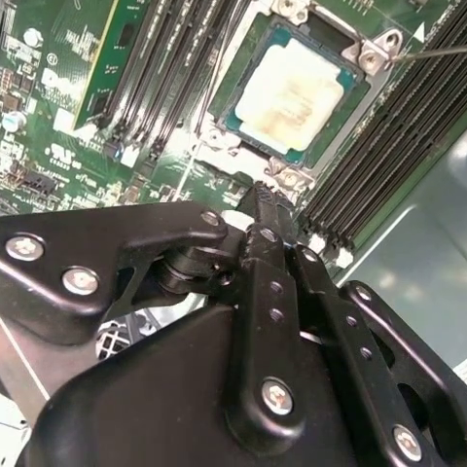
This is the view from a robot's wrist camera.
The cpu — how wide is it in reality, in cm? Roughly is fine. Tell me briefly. Looks like 4 centimetres.
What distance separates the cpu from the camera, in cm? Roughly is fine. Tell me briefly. Close to 18 centimetres.
